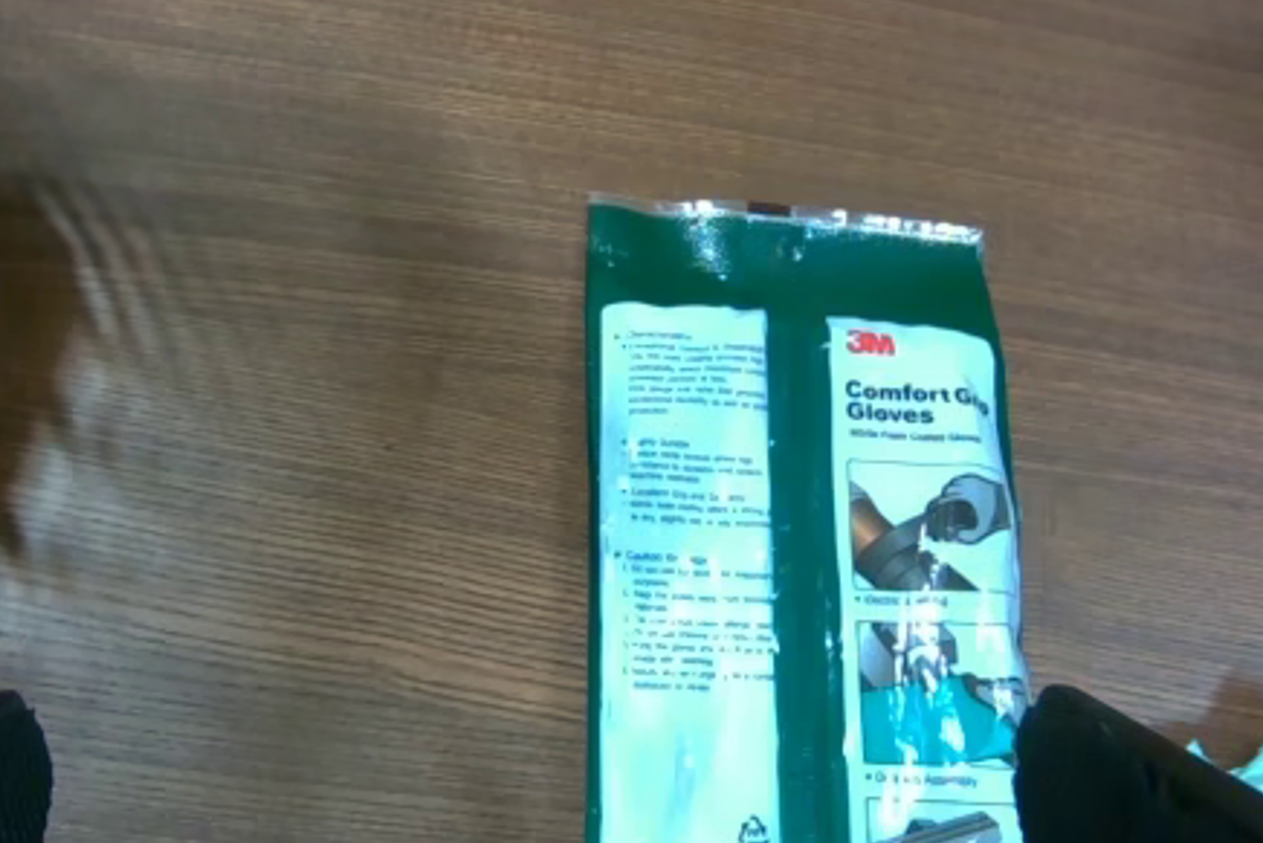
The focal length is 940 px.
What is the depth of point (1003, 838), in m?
0.245
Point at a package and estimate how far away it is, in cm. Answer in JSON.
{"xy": [809, 667], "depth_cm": 26.0}
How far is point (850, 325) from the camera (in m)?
0.294
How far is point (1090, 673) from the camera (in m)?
0.284
